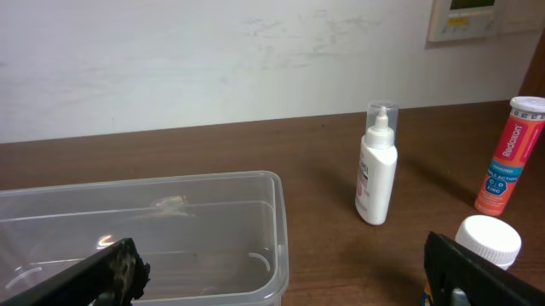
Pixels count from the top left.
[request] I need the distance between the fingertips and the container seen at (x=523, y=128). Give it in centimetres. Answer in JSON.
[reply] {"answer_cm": 30.8}
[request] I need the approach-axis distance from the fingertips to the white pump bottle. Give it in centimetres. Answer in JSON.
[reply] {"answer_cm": 18.5}
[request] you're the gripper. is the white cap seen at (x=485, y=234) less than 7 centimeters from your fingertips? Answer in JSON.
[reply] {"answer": false}
